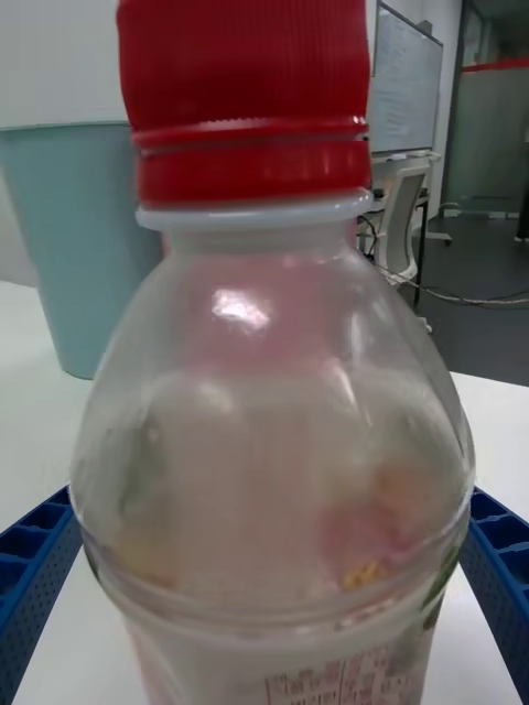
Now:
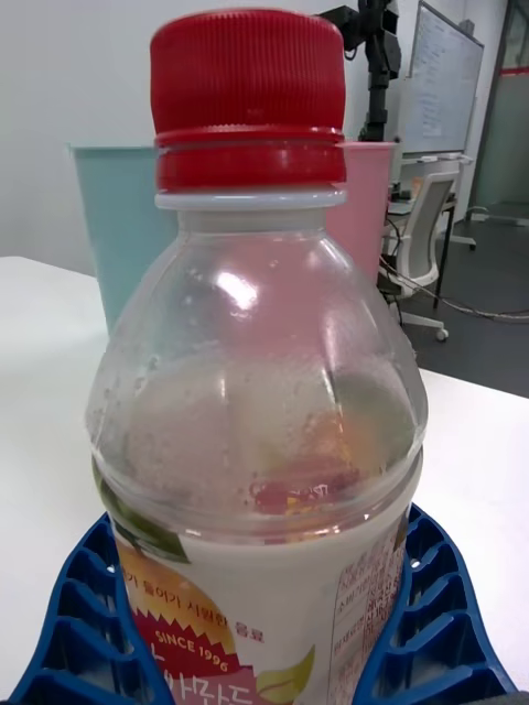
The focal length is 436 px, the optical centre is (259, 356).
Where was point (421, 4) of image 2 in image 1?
[379, 5]
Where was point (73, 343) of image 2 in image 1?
[15, 365]
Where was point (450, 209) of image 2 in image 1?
[423, 205]
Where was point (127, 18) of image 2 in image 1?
[78, 24]
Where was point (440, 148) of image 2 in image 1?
[408, 146]
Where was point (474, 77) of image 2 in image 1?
[436, 75]
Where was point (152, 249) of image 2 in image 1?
[89, 249]
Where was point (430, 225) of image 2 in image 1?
[405, 221]
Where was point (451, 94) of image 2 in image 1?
[415, 92]
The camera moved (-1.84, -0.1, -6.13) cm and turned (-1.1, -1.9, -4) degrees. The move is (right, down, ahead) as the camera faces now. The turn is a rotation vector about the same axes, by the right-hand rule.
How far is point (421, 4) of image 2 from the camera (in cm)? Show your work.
Same point in image 1: (379, 5)
Lens distortion: too large to triangulate
Estimated depth: about 271.0 cm
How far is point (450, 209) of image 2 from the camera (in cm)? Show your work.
Same point in image 1: (423, 205)
Lens distortion: small
Corrected for the turn = (423, 205) rotated by (1.1, 1.9, 4) degrees = (452, 206)
Parallax in y = 206 - 209 = -3 px, too small to triangulate
Estimated depth: about 267.5 cm
